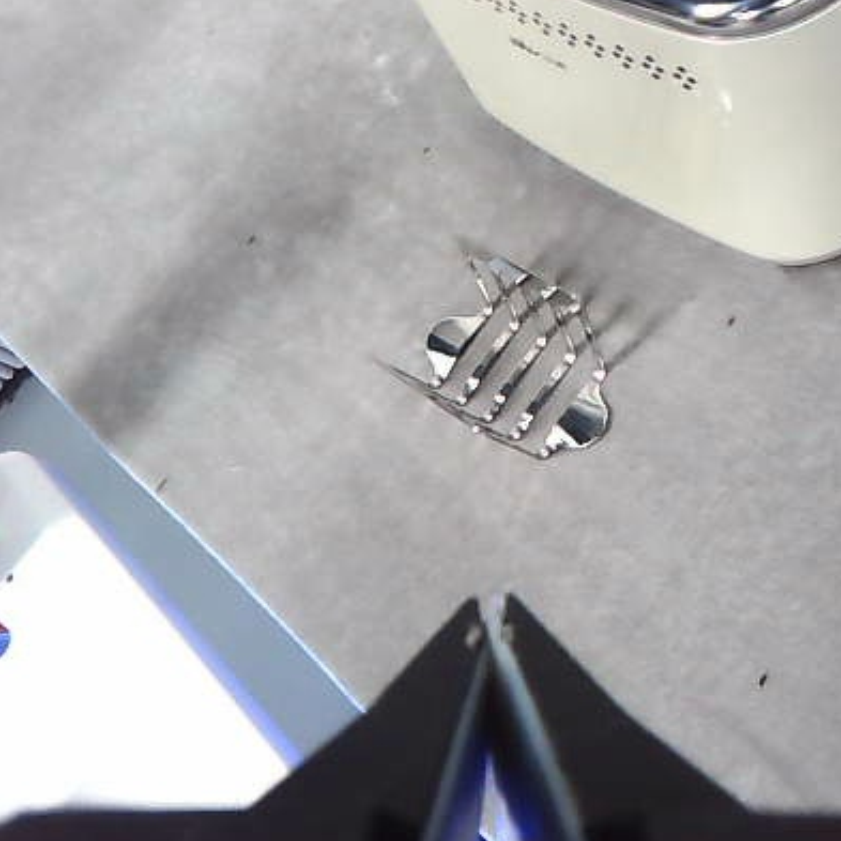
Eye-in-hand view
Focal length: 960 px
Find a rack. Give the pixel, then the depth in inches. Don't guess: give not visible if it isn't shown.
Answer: [521, 352], 19.3 inches
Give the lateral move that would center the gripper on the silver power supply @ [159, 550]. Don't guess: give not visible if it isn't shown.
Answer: not visible
